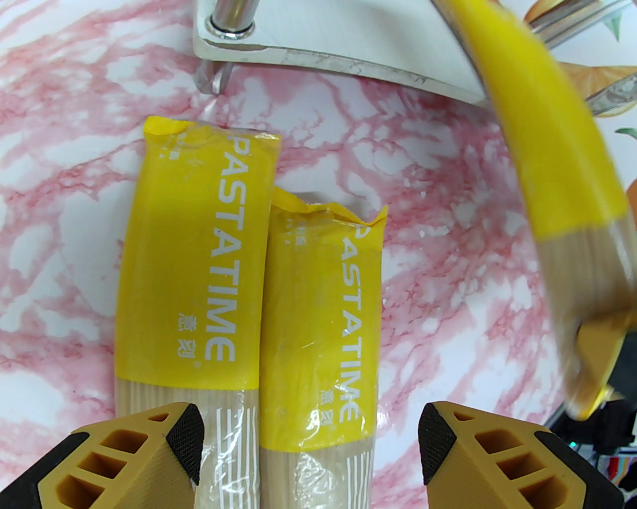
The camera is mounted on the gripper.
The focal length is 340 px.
Lining my fingers up with the yellow pack @ (321, 294) takes a sideways move of 1.7 cm to the right.
The distance between the lens and the yellow pack @ (321, 294) is 19.0 cm.
